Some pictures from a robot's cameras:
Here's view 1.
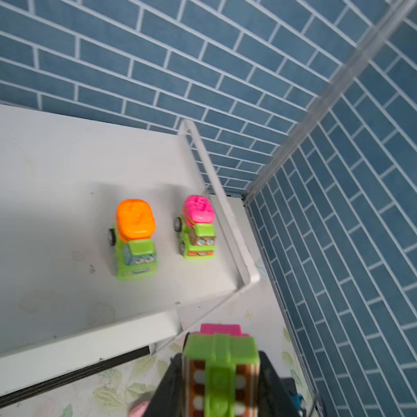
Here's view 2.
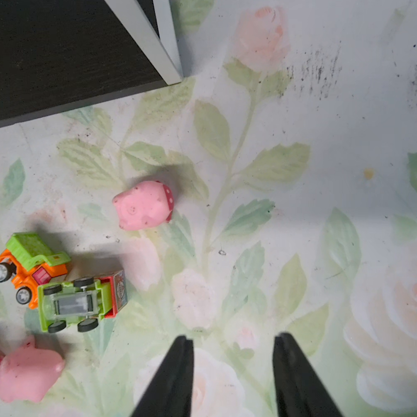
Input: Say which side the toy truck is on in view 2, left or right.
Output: left
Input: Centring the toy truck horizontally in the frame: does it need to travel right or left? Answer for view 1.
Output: right
